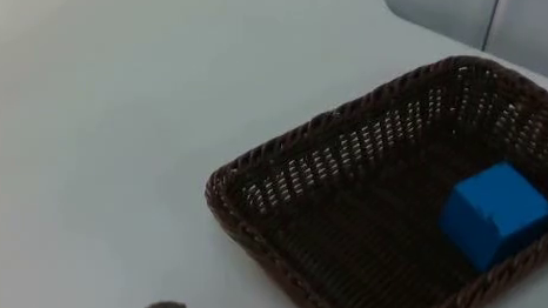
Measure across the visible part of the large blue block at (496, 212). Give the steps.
Real size: about 6.7 cm
Edge pixels: (458, 247), (529, 182)
Size in the image = sqrt((529 - 458)^2 + (247 - 182)^2) = 96 px
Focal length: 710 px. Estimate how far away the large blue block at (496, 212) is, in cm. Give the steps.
Distance = focal length * real size / size in the image = 710 * 6.7 / 96 = 49.6 cm
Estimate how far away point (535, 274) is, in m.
0.537
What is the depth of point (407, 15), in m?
0.809
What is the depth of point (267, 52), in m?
0.749
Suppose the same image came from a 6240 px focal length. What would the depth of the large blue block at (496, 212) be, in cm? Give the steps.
Distance = focal length * real size / size in the image = 6240 * 6.7 / 96 = 435.5 cm
